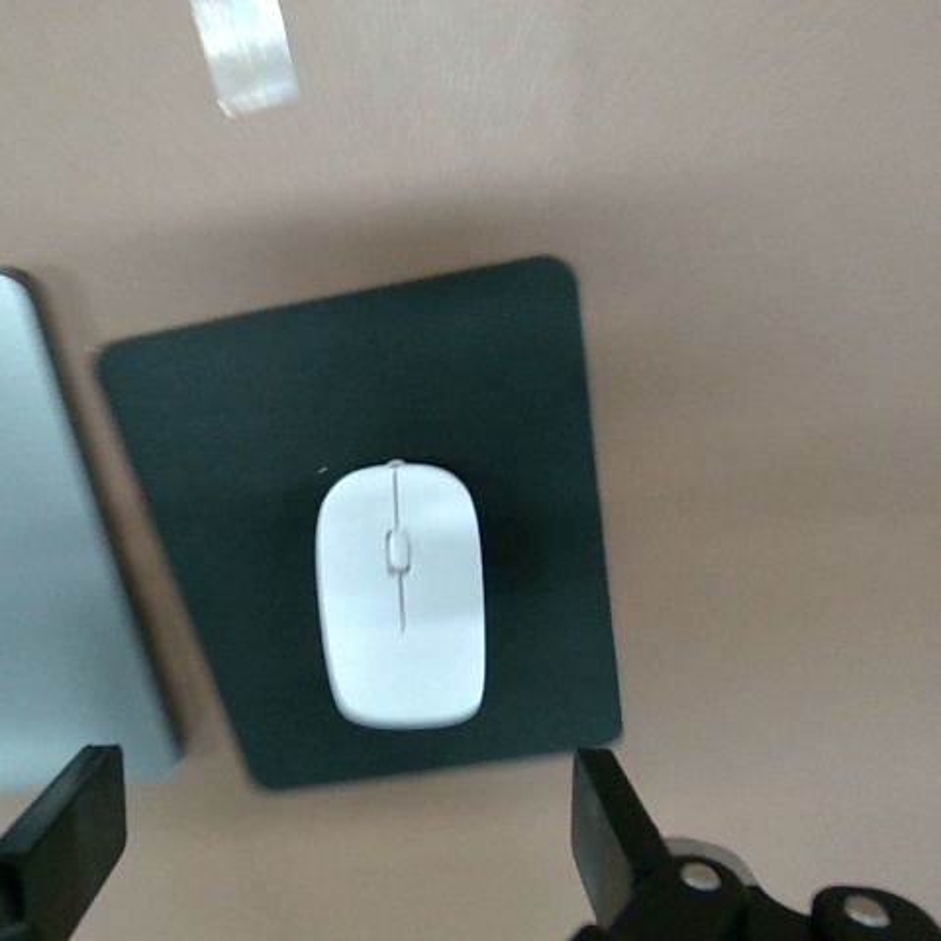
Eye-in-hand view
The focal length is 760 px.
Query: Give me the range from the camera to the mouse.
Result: Depth: 10.7 inches.
